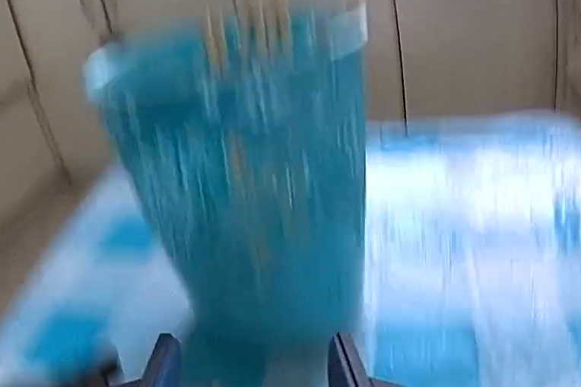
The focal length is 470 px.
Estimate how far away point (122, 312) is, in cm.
30.2
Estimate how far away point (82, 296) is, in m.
0.323
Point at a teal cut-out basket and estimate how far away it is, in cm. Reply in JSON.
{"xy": [240, 154], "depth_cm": 16.4}
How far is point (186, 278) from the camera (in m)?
0.228
